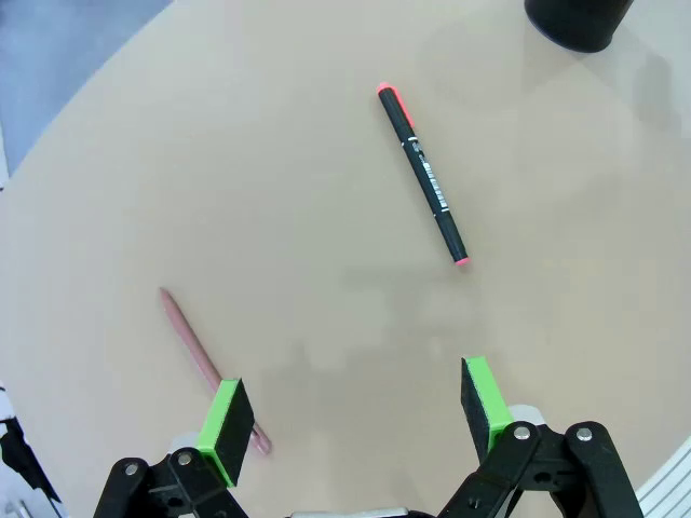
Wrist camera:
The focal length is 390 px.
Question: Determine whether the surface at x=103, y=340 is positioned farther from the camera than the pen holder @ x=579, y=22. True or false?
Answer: True.

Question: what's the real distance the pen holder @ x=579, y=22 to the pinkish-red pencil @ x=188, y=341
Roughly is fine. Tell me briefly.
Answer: roughly 15in

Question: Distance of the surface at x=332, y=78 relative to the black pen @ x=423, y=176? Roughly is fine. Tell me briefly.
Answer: Just about 4in.

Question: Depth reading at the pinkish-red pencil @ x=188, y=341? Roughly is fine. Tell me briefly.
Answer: Roughly 10in from the viewpoint.

